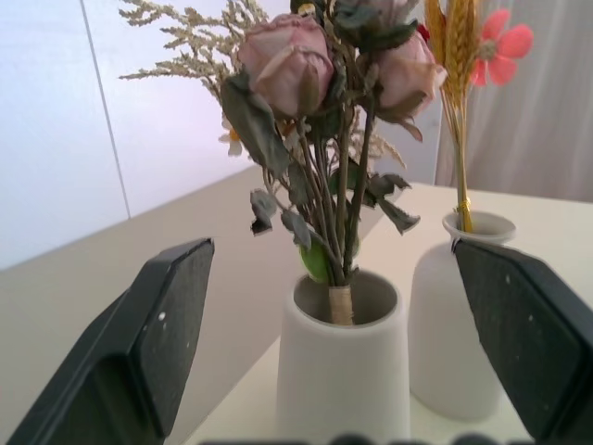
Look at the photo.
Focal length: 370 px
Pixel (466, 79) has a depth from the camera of 23.8 cm.
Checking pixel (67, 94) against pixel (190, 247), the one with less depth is pixel (190, 247).
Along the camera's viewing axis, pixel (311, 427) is 17.1 cm out.
